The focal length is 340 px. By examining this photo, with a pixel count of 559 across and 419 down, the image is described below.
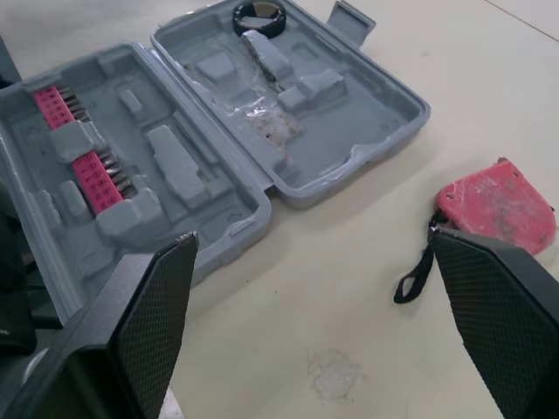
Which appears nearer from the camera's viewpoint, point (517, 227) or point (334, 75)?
point (517, 227)

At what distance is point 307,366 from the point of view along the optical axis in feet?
0.569

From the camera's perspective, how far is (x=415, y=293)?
18.9 centimetres

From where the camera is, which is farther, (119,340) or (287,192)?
(287,192)

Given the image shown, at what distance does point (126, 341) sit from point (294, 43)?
27.6 centimetres

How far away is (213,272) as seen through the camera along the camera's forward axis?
195 mm

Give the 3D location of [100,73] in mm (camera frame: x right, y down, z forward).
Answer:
(-139, -105, 264)

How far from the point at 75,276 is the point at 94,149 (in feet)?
0.273

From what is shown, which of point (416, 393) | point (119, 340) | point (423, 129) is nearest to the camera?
point (119, 340)

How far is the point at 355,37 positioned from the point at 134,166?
0.183m

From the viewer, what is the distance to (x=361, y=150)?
0.210 meters

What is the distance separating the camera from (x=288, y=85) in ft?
0.835

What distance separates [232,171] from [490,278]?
155 mm

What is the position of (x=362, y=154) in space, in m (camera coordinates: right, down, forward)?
(0.049, -0.034, 0.207)

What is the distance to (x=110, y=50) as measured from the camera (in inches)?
10.34

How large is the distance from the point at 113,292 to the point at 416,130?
20.5 cm

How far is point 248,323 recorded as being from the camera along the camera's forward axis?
7.12 inches

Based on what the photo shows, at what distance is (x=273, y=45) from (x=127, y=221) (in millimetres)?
172

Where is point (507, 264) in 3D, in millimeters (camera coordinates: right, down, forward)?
(47, 11, 71)

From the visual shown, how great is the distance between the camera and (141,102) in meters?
0.252

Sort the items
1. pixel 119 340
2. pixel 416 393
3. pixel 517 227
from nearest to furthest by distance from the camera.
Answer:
pixel 119 340, pixel 416 393, pixel 517 227

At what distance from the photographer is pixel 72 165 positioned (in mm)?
215

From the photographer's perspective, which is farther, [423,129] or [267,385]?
[423,129]
